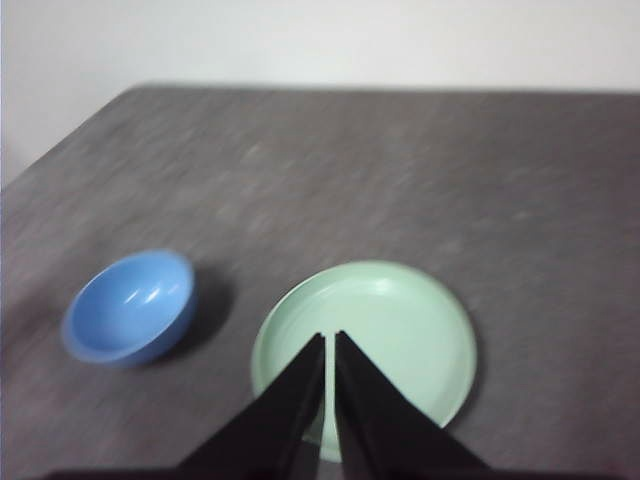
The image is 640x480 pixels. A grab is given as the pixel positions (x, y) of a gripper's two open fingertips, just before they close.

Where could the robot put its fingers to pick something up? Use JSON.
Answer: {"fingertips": [[78, 369], [132, 325]]}

